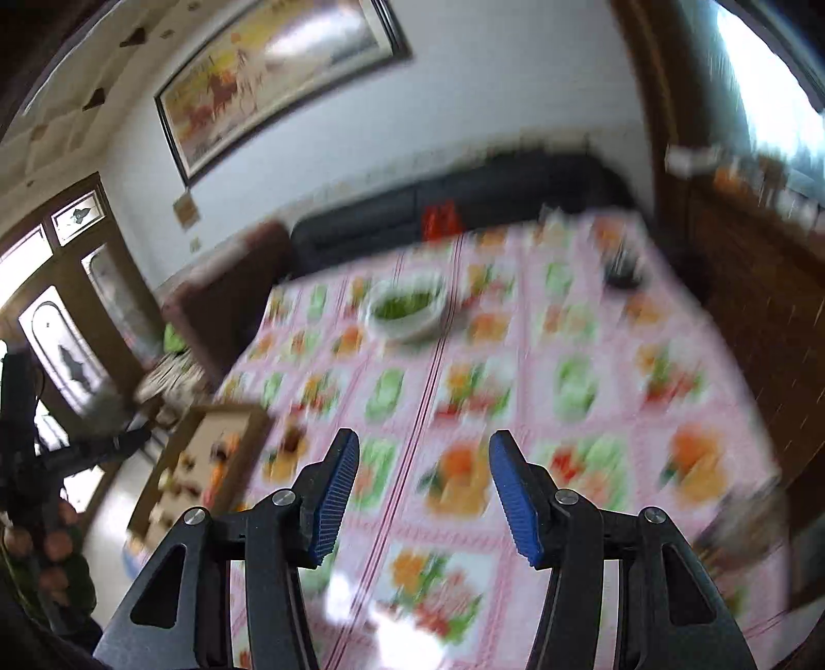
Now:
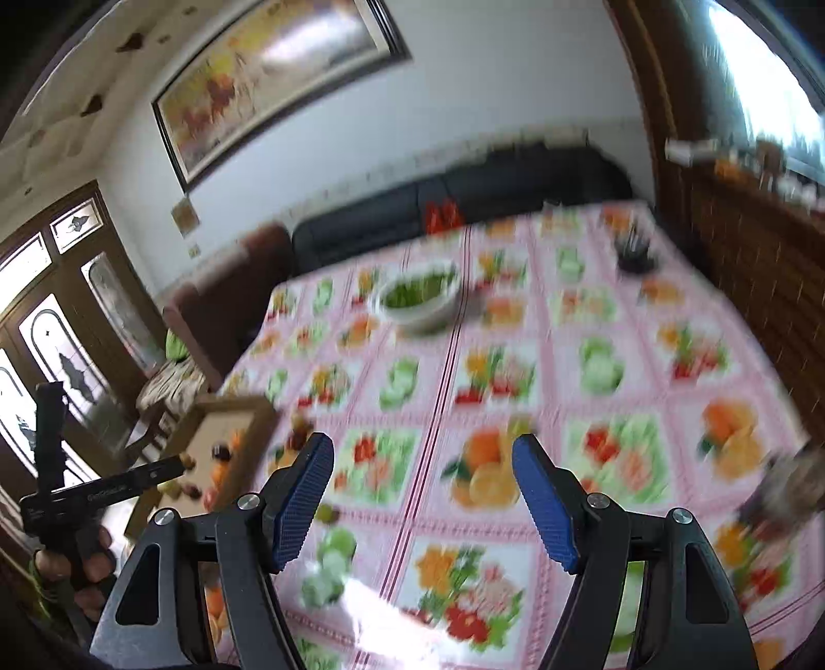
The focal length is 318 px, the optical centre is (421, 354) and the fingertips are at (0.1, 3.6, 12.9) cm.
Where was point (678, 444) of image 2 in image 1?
[641, 469]
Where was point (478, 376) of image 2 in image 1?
[458, 391]
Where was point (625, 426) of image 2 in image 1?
[592, 449]
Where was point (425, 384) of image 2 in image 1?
[408, 397]
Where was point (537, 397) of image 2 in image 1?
[511, 414]
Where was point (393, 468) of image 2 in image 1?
[374, 476]
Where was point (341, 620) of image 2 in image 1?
[323, 612]
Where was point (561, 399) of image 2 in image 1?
[533, 417]
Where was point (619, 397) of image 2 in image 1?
[590, 419]
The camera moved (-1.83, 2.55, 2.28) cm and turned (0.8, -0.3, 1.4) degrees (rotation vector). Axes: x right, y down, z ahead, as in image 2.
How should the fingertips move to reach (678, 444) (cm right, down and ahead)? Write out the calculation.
Same point in image 1: (641, 469)
Lens distortion: too large to triangulate
Estimated depth: about 20.8 cm
Right of the camera: about 23.2 cm
Down from the camera: about 8.1 cm
From the fingertips = (right, down, depth) - fingertips = (23.2, 8.1, 20.8) - (0.1, 3.6, 12.9) = (23.1, 4.5, 7.9) cm
Would the fingertips close on that exact spot? no
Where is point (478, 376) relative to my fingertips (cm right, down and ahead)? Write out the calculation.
Same point in image 1: (458, 391)
Lens distortion: small
With the camera's turn undone = (458, 391) rotated by (-0.8, 0.3, -1.4) degrees = (461, 395)
Parallax in y = 395 - 376 = 19 px
Pixels from centre = 395 - 354 = 41 px
Depth = (focal length * move down - pixels from centre * move ahead) / parallax = (318 * 2.55 - 41 * 2.28) / 19 = (810.9 - 93.48) / 19 = 717.42 / 19 = 37.8 cm
Right of the camera = (x - centre x) * depth / focal length = (478 - 421) * 37.8 / 318 = 6.8 cm
Down from the camera = (y - centre y) * depth / focal length = (376 - 354) * 37.8 / 318 = 2.6 cm
From the fingertips = (right, down, depth) - fingertips = (6.8, 2.6, 37.8) - (0.1, 3.6, 12.9) = (6.7, -1.0, 24.9) cm
Would the fingertips close on that exact spot? no
